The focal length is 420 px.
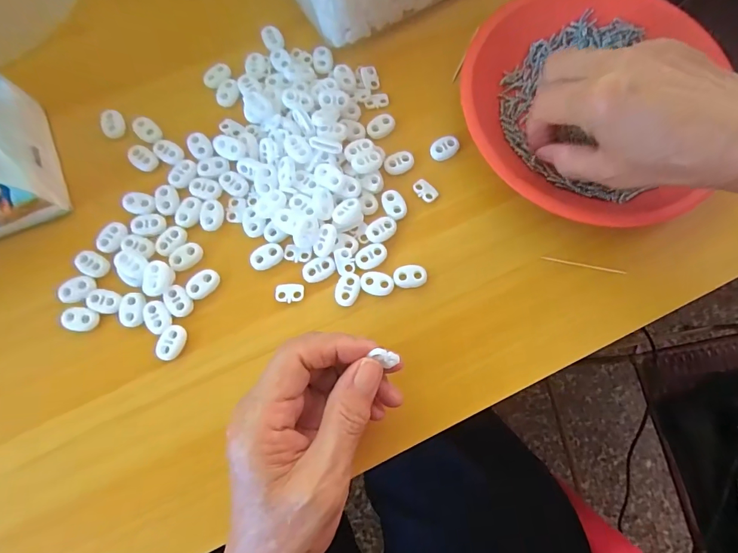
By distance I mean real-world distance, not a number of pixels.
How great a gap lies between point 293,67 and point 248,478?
27.9 cm

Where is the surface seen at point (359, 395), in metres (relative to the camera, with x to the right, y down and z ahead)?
(-0.004, 0.060, 0.214)

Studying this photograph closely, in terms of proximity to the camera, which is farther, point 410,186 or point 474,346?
point 410,186

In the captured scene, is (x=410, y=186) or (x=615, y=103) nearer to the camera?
(x=615, y=103)

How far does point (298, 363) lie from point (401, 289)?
0.10 m

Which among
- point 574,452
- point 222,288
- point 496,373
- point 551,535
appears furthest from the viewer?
point 574,452

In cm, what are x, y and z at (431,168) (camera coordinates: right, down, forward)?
(4.6, -8.0, 30.3)

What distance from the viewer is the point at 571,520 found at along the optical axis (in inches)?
14.81

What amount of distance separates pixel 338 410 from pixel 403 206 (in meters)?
0.15

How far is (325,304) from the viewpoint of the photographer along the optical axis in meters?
0.28

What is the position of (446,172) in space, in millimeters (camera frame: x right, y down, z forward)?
(57, -76, 301)

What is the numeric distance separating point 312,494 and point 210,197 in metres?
0.21

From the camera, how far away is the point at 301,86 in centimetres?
31.6

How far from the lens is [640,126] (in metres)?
0.20

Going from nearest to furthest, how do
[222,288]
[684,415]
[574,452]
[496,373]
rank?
[496,373]
[222,288]
[684,415]
[574,452]

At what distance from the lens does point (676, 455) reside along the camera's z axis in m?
0.42

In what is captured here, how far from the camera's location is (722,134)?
0.614 ft

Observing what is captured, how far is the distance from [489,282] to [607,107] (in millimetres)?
122

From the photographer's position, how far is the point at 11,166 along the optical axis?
0.28m

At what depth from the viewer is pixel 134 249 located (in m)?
0.29

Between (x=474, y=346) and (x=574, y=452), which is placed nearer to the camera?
(x=474, y=346)

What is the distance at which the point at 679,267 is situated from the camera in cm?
28.3

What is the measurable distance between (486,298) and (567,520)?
10.21 inches
